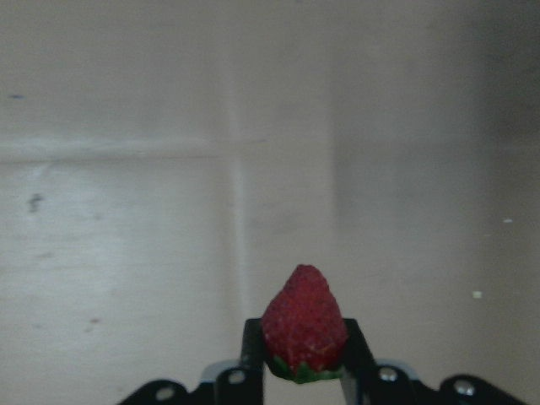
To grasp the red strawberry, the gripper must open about 2.9 centimetres.
